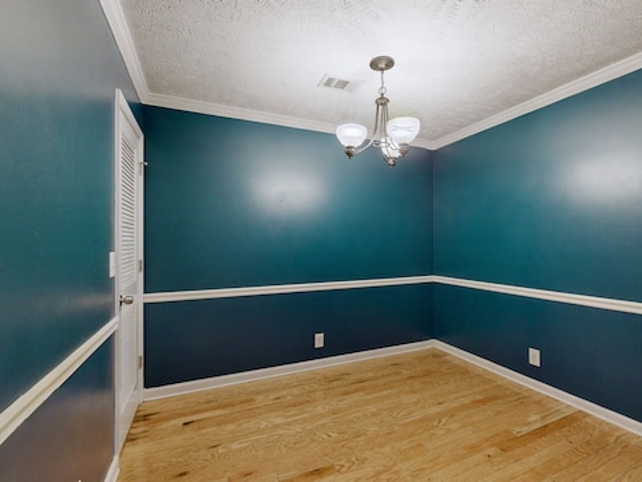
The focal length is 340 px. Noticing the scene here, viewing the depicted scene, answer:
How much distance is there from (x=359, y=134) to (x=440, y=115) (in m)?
1.42

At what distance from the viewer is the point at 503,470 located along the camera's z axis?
6.11 feet

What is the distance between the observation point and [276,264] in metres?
3.33

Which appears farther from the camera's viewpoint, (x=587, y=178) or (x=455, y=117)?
(x=455, y=117)

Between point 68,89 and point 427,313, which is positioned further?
point 427,313

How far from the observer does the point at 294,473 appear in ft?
6.40

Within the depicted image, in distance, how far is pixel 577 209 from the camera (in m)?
2.48

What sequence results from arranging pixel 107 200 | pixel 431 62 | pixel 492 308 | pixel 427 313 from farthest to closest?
pixel 427 313, pixel 492 308, pixel 431 62, pixel 107 200

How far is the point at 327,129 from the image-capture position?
3492mm

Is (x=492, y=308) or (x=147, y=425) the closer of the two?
(x=147, y=425)

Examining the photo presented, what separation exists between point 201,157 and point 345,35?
1.68m

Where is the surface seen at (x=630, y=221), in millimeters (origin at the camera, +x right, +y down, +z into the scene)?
(2135, -134, 2139)

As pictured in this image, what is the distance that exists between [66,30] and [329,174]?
96.4 inches

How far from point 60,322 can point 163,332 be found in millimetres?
1835

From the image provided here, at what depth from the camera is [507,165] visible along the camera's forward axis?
10.1 feet

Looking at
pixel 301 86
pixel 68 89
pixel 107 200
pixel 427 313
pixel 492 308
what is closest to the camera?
pixel 68 89

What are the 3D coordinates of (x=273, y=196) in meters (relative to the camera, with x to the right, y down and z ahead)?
(-0.44, -0.43, 3.30)

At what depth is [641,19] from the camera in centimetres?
173

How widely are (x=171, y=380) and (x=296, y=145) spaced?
7.88ft

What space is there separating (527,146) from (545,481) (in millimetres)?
2529

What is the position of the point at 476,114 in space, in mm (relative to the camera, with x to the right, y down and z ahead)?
(1522, -1227, 3151)

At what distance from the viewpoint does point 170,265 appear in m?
3.01

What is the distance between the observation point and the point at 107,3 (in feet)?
5.73
